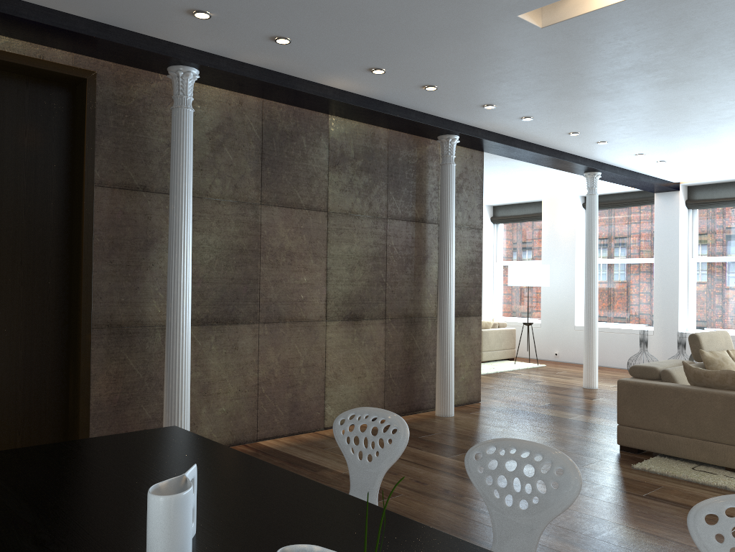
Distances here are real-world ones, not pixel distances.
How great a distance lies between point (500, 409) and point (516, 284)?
416cm

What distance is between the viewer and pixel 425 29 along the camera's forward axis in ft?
13.6

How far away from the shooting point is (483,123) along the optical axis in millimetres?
6499

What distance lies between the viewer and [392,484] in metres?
4.27

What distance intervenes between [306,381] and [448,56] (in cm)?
298

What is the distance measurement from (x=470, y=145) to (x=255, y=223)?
2848mm

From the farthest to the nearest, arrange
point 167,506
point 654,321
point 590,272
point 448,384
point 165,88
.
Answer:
point 654,321
point 590,272
point 448,384
point 165,88
point 167,506

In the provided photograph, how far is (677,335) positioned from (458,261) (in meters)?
4.41

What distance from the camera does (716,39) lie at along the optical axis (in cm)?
423

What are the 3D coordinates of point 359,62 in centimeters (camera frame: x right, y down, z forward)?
(-6, -159, 475)

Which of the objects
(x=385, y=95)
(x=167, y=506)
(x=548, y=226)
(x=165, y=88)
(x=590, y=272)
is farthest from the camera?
(x=548, y=226)

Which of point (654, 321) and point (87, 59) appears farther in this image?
point (654, 321)

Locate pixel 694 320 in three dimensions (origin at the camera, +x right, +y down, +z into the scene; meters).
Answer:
(5.20, 0.70, 10.12)

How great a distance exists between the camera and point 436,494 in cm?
409

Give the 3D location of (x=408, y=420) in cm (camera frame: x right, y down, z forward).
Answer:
(40, 143, 630)

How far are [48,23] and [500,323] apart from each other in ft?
30.4

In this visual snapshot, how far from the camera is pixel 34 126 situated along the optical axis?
4.44 m

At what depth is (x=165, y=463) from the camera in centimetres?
211

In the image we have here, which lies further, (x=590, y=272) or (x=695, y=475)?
(x=590, y=272)

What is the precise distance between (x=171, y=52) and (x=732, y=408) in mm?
4733

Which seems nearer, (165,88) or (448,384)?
(165,88)

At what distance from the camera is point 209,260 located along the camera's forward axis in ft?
16.7

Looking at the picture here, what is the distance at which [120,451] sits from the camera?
7.40ft
